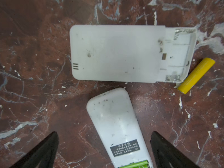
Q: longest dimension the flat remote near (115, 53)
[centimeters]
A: approximately 13.0 cm
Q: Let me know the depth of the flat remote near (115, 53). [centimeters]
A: approximately 9.6 cm
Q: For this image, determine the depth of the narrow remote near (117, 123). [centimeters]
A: approximately 11.8 cm
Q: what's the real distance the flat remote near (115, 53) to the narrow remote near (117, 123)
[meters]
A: approximately 0.078 m
